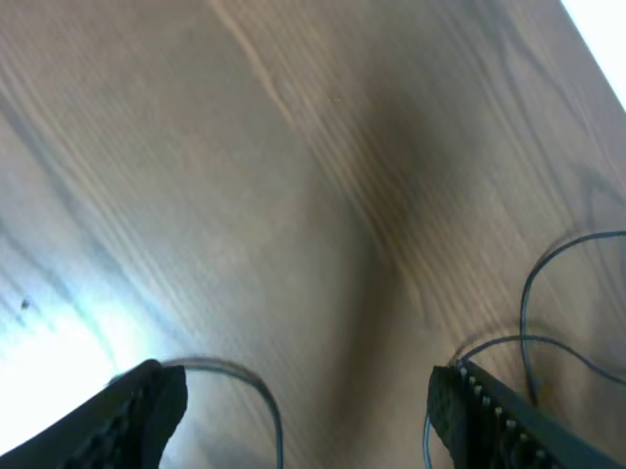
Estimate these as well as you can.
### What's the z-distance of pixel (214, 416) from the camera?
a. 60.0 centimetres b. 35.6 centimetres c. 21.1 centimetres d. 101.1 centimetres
b. 35.6 centimetres

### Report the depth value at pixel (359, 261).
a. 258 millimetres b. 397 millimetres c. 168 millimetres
b. 397 millimetres

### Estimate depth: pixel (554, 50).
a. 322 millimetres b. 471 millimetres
b. 471 millimetres

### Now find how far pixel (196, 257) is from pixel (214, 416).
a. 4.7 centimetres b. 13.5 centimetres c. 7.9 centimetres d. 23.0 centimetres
b. 13.5 centimetres

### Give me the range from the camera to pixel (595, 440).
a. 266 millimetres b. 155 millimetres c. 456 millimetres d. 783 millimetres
c. 456 millimetres

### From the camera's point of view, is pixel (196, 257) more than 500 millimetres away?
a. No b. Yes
a. No

